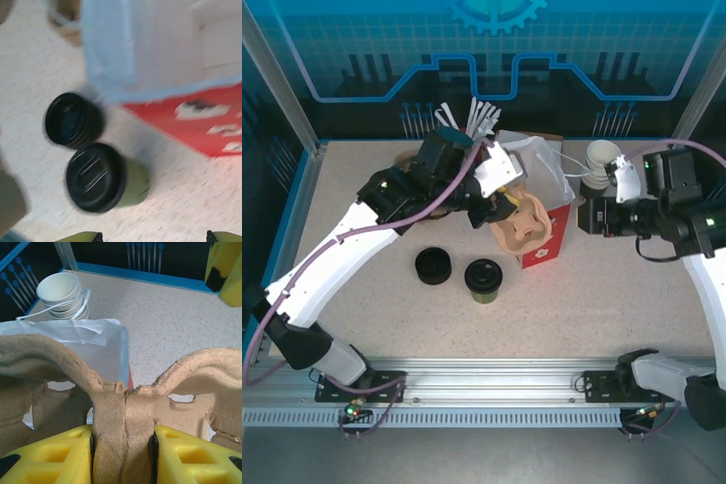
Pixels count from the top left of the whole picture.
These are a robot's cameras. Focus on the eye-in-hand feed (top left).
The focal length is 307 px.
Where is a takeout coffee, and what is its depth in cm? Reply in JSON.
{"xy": [106, 178], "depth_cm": 35.3}
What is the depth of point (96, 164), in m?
0.365
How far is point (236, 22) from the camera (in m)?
0.455
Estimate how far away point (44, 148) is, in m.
0.574
